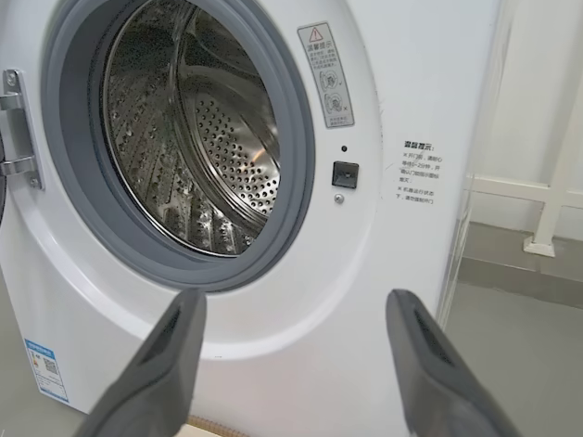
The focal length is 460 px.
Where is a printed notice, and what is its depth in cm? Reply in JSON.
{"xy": [316, 37], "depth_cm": 35.7}
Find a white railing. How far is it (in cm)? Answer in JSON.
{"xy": [555, 195], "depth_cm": 101.1}
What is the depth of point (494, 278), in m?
1.063
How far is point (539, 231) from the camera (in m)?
1.053
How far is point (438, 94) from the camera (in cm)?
31.8
